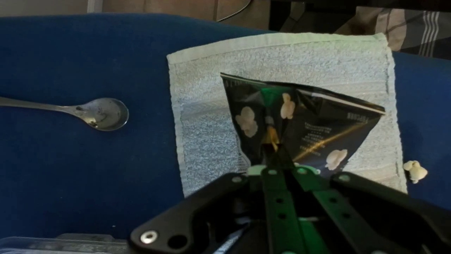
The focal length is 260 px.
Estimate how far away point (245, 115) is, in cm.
17.0
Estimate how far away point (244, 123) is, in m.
0.17
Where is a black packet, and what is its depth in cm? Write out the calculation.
Position in the image: (306, 117)
Endpoints: (232, 117), (364, 139)
Span in the image = sqrt((364 - 232)^2 + (139 - 117)^2) = 134 px
Physical span: about 8.8 cm
Distance from the camera = focal length * physical span / span in the image = 260 * 8.8 / 134 = 17.1 cm
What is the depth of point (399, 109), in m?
0.28
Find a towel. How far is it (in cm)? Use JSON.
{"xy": [343, 64], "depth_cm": 26.8}
